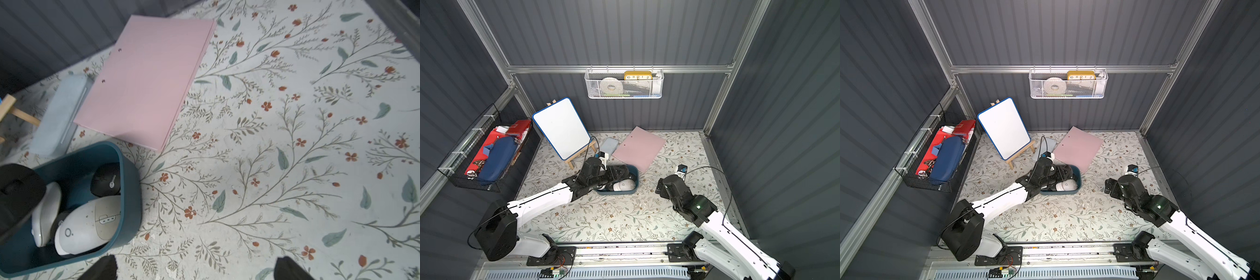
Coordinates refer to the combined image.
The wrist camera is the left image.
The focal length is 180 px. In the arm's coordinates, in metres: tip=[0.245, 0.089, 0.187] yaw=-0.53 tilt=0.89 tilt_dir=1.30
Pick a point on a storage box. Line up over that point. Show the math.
Storage box: at (129, 199)
Spot straight below the gripper: (236, 250)
Offset right in the picture ~ -0.146 m
Offset up in the picture ~ 0.064 m
Picture right, in the arm's axes = (cos(yaw), sin(yaw)) = (cos(-0.53), sin(-0.53)) = (0.863, -0.506)
Picture up, in the arm's axes = (-sin(yaw), cos(yaw)) = (0.506, 0.863)
Move = offset right * picture right + offset up * picture up = -0.146 * (0.863, -0.506) + 0.064 * (0.506, 0.863) = (-0.094, 0.129) m
New position = tip + move = (0.245, 0.089) + (-0.094, 0.129) = (0.151, 0.218) m
Distance to move = sqrt((-0.094)**2 + 0.129**2) = 0.160 m
Lined up before moving (within 0.02 m)? 0.160 >= 0.02, so no
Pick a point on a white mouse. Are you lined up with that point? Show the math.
White mouse: at (87, 227)
Spot straight below the gripper: (236, 250)
Offset right in the picture ~ -0.197 m
Offset up in the picture ~ 0.026 m
Picture right, in the arm's axes = (cos(yaw), sin(yaw)) = (cos(-0.53), sin(-0.53)) = (0.863, -0.506)
Picture up, in the arm's axes = (-sin(yaw), cos(yaw)) = (0.506, 0.863)
Move = offset right * picture right + offset up * picture up = -0.197 * (0.863, -0.506) + 0.026 * (0.506, 0.863) = (-0.157, 0.122) m
New position = tip + move = (0.245, 0.089) + (-0.157, 0.122) = (0.088, 0.211) m
Distance to move = sqrt((-0.157)**2 + 0.122**2) = 0.199 m
Lined up (within 0.02 m)? 0.199 >= 0.02, so no
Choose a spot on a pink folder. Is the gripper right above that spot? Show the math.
Pink folder: at (141, 82)
Spot straight below the gripper: (236, 250)
Offset right in the picture ~ -0.184 m
Offset up in the picture ~ 0.312 m
Picture right, in the arm's axes = (cos(yaw), sin(yaw)) = (cos(-0.53), sin(-0.53)) = (0.863, -0.506)
Picture up, in the arm's axes = (-sin(yaw), cos(yaw)) = (0.506, 0.863)
Move = offset right * picture right + offset up * picture up = -0.184 * (0.863, -0.506) + 0.312 * (0.506, 0.863) = (-0.001, 0.362) m
New position = tip + move = (0.245, 0.089) + (-0.001, 0.362) = (0.244, 0.451) m
Distance to move = sqrt((-0.001)**2 + 0.362**2) = 0.362 m
Lined up (within 0.02 m)? 0.362 >= 0.02, so no
